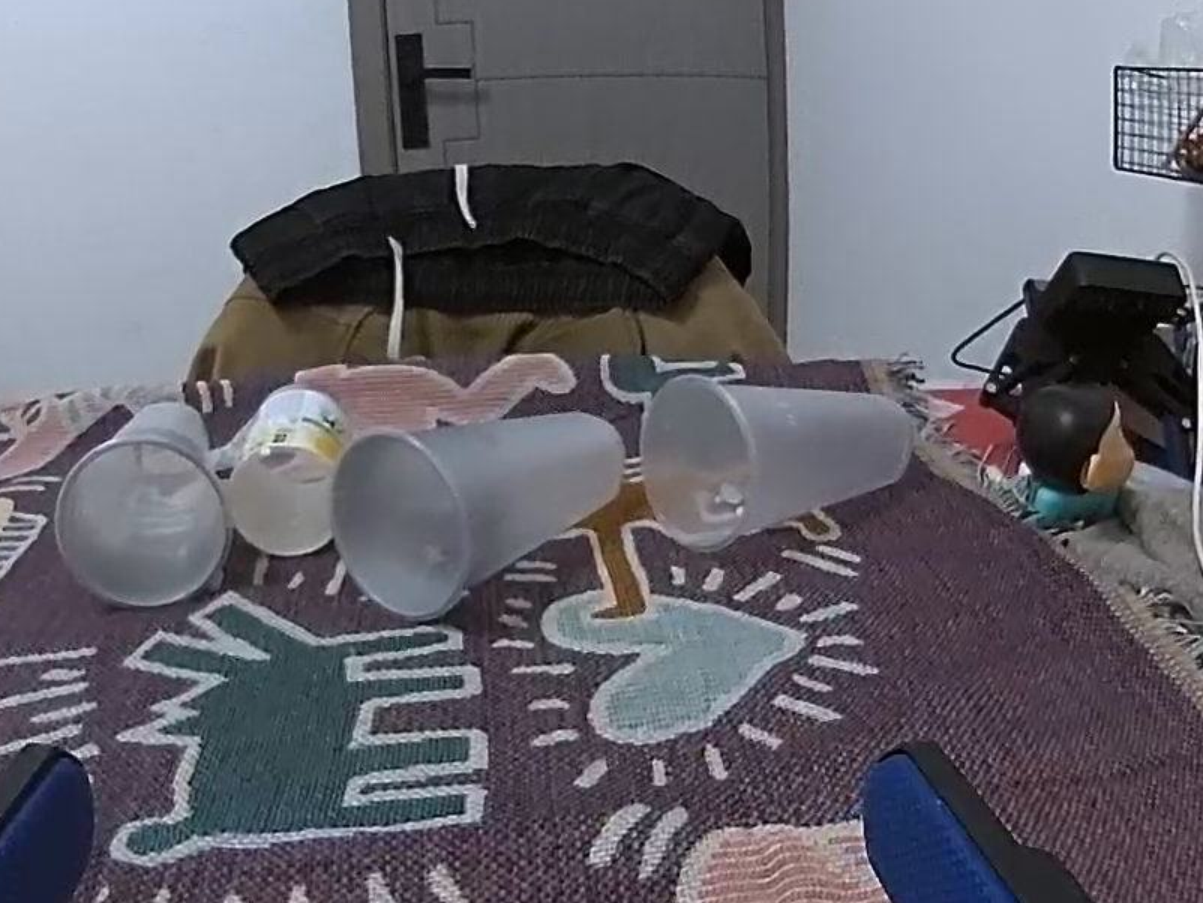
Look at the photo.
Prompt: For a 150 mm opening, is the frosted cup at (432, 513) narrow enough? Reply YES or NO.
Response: YES

